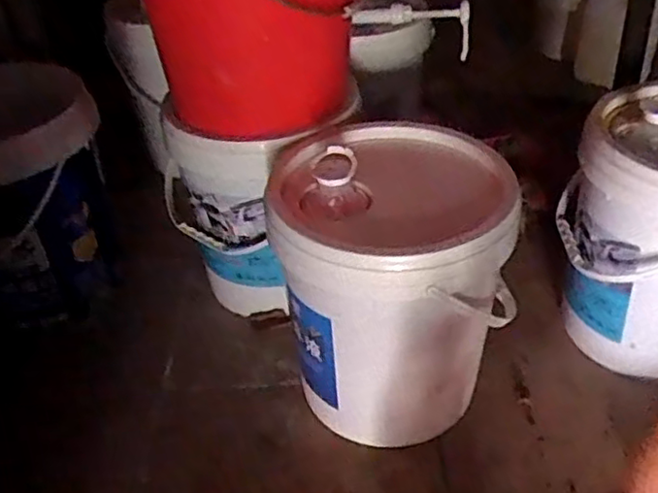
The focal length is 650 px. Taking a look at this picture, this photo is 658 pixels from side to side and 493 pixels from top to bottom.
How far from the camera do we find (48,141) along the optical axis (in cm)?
89.1

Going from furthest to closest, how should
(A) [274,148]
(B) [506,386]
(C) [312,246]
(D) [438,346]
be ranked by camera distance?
(B) [506,386] → (A) [274,148] → (D) [438,346] → (C) [312,246]

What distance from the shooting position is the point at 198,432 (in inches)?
35.86

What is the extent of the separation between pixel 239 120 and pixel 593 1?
3.196 feet

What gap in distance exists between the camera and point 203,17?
80.3cm

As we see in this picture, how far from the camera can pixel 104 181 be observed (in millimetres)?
996

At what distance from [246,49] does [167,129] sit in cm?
15.9

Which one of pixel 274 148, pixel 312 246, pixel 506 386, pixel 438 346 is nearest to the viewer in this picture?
pixel 312 246

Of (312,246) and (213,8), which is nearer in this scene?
(312,246)

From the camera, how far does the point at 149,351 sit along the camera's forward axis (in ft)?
3.23

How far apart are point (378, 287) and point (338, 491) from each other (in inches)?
12.99

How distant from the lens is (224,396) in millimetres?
956

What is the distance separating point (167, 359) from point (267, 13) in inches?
20.57

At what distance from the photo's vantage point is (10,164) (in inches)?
34.04

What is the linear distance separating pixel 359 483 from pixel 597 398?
0.37 meters

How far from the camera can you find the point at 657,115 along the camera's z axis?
0.82 m

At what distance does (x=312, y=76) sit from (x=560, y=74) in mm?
935

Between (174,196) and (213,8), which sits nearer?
(213,8)

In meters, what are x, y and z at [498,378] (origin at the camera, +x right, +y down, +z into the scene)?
(0.252, 0.197, 0.965)

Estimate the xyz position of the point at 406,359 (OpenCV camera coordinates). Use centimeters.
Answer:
(9.1, 13.4, 76.7)

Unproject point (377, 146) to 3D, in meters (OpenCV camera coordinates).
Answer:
(0.062, -0.131, 0.844)

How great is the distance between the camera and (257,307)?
1051 millimetres

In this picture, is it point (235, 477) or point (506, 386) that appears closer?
point (235, 477)
